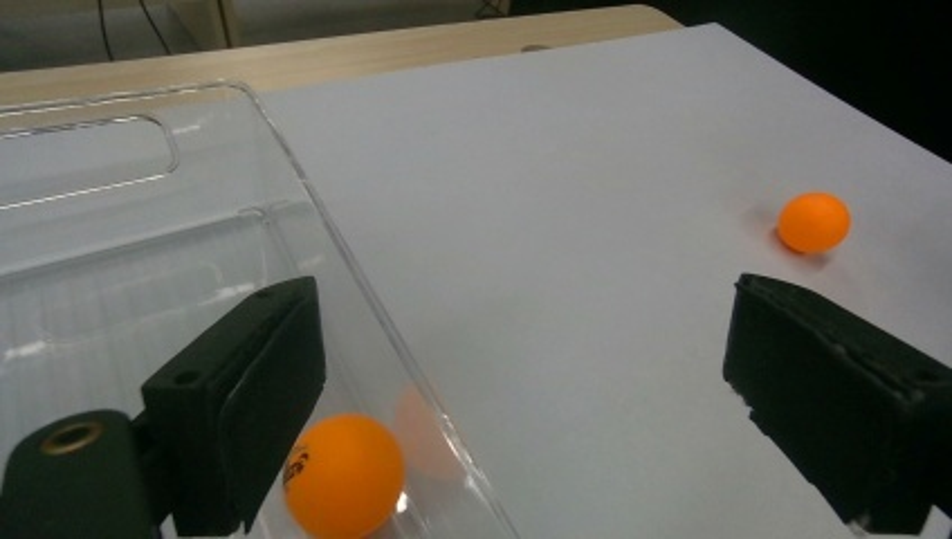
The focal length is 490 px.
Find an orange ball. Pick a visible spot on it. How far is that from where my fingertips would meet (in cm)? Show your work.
Where the fingertips would meet: at (518, 302), depth ≈ 11.4 cm
Orange ball: at (813, 216), depth ≈ 30.7 cm
Ahead = object depth - fingertip depth = 30.7 - 11.4 = 19.3 cm
Right of the fingertips ≈ 20.4 cm
Down from the fingertips ≈ -4.1 cm
Straight-line distance = √(ahead² + right² + down²) = √(19.3² + 20.4² + (-4.1)²) = 28.4 cm
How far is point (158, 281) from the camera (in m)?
0.231
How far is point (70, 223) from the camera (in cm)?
24.4
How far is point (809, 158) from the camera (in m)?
0.414
